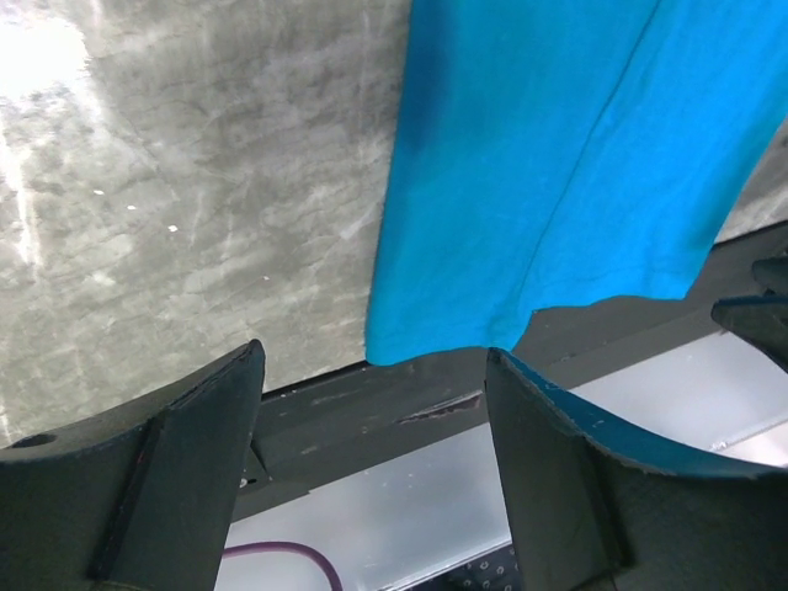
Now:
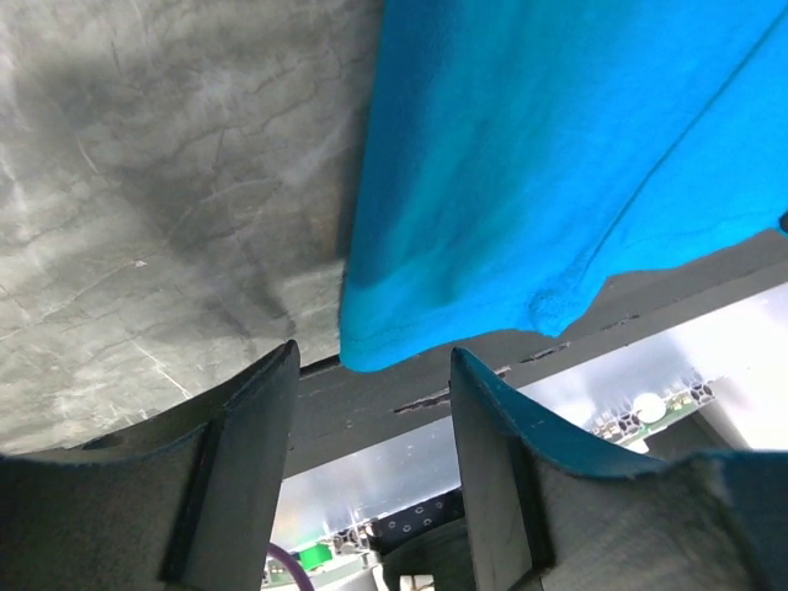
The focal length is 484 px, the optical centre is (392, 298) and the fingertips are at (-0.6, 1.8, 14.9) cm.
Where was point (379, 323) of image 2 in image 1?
[391, 328]
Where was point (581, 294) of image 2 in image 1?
[518, 319]
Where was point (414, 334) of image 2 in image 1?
[413, 340]
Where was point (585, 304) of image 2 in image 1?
[522, 328]
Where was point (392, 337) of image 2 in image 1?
[399, 340]
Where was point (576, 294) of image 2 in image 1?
[515, 319]
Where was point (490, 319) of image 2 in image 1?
[463, 336]
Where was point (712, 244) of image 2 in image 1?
[607, 290]
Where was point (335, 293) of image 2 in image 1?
[362, 310]
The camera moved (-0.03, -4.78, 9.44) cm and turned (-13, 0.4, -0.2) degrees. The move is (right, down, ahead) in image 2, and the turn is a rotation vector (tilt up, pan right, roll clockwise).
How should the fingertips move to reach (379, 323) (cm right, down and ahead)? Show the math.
In image 1: (391, 328)
Lens distortion: small
Corrected for the turn = (391, 328) rotated by (13, -0.4, 0.2) degrees = (388, 217)
Disparity in y = 217 - 323 = -106 px
Pixels from centre = 217 - 298 = -81 px
Depth = (focal length · move down - pixels from centre · move ahead) / disparity = (484 · (-4.78) - (-81) · 9.44) / (-106) = (-2313.52 - (-764.64)) / (-106) = -1548.88 / (-106) = 14.6 cm
Right of the camera = (x - centre x) · depth / focal length = (379 - 392) · 14.6 / 484 = -0.4 cm
Down from the camera = (y - centre y) · depth / focal length = (323 - 298) · 14.6 / 484 = 0.8 cm
Offset = (right, down, depth) - fingertips = (-0.4, 0.8, 14.6) - (-0.6, 1.8, 14.9) = (0.2, -1.0, -0.3) cm
If I closed now, would that point be between the fingertips? maybe
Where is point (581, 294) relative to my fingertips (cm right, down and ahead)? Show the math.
In image 1: (518, 319)
Lens distortion: small
Corrected for the turn = (518, 319) rotated by (13, -0.4, 0.2) degrees = (516, 209)
Disparity in y = 209 - 294 = -85 px
Pixels from centre = 209 - 298 = -89 px
Depth = (focal length · move down - pixels from centre · move ahead) / disparity = (484 · (-4.78) - (-89) · 9.44) / (-85) = (-2313.52 - (-840.16)) / (-85) = -1473.36 / (-85) = 17.3 cm
Right of the camera = (x - centre x) · depth / focal length = (581 - 392) · 17.3 / 484 = 6.8 cm
Down from the camera = (y - centre y) · depth / focal length = (294 - 298) · 17.3 / 484 = -0.1 cm
Offset = (right, down, depth) - fingertips = (6.8, -0.1, 17.3) - (-0.6, 1.8, 14.9) = (7.4, -1.9, 2.4) cm
If I closed now, would that point be between the fingertips? no
